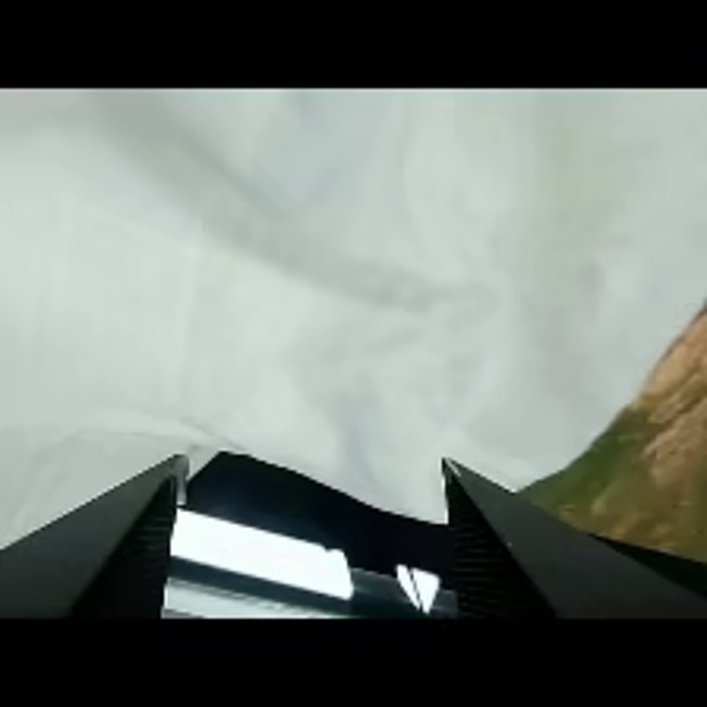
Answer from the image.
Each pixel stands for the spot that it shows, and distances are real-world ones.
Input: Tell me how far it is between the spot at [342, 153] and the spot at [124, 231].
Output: 8.0 centimetres
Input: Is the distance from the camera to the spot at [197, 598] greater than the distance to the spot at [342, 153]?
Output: Yes
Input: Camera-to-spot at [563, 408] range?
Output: 27.7 centimetres
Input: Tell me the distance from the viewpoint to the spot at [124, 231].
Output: 25.2 centimetres
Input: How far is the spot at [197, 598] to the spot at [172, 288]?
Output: 12.9 centimetres
